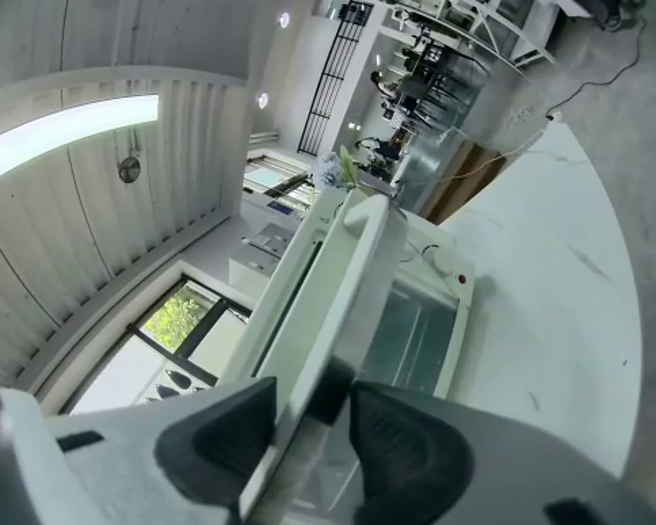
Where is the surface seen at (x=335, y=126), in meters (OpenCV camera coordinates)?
(0.259, -4.025, 5.591)

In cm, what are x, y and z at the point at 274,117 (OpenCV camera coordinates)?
(-158.9, -455.6, 564.6)

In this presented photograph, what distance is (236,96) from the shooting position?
203.2 cm

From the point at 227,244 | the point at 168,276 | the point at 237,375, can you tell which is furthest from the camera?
the point at 227,244

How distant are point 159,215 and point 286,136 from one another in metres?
5.393

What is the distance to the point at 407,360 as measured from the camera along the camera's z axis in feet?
0.761

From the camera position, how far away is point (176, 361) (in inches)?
62.99

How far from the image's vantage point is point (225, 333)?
206.9 centimetres

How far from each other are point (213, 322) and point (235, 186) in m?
2.001

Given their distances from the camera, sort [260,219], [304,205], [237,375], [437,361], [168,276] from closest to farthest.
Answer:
[237,375] < [437,361] < [168,276] < [260,219] < [304,205]

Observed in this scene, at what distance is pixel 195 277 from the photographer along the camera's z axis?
230.8cm

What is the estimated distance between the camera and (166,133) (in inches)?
60.16

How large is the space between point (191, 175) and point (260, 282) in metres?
1.661

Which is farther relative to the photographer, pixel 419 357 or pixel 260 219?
pixel 260 219

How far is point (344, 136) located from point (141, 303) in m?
6.480

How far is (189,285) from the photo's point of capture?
7.592 feet

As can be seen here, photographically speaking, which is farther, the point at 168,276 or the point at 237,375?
the point at 168,276

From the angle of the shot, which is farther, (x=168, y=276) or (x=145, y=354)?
(x=168, y=276)

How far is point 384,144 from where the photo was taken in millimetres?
4771

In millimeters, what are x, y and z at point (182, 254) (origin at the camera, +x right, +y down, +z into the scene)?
(-1845, -136, 2271)

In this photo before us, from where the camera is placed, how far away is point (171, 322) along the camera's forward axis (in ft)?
6.219

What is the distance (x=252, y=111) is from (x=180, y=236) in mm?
1894

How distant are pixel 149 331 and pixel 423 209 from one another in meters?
3.467
